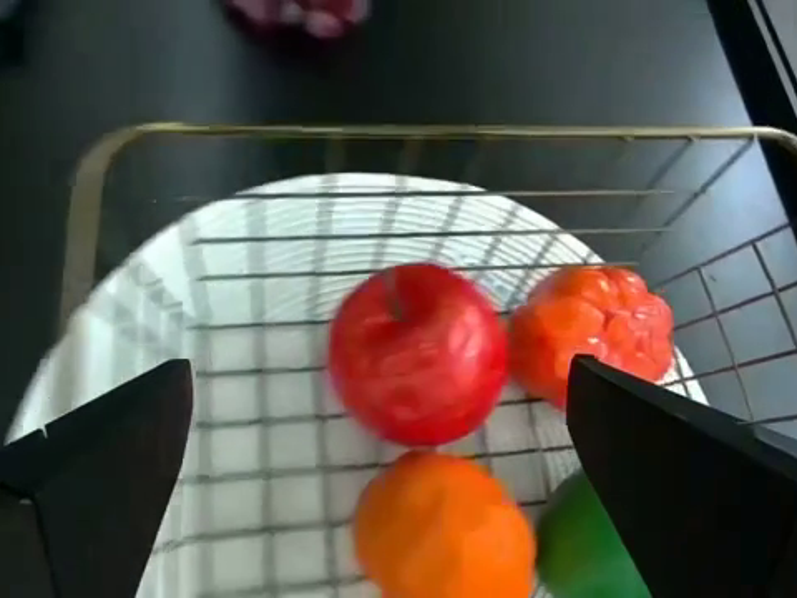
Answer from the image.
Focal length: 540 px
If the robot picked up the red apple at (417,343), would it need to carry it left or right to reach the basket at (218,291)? Left
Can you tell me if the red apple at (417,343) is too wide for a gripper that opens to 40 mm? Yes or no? Yes
